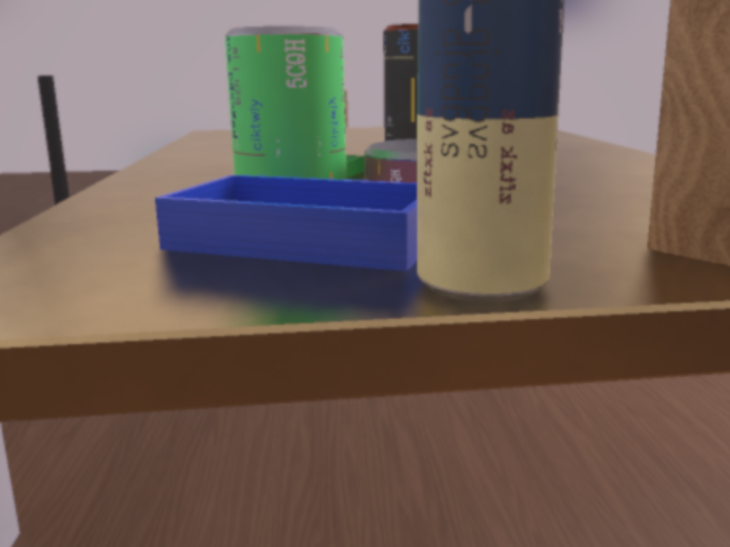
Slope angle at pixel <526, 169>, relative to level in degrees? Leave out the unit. 90
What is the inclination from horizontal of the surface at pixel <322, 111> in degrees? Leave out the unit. 90
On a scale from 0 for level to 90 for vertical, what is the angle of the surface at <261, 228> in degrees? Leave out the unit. 90
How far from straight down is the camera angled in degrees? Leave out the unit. 72
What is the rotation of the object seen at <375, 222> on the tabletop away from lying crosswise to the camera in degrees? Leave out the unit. 19
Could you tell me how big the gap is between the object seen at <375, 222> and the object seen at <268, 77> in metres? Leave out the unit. 0.024
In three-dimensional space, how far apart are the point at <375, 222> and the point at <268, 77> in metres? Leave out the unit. 0.150
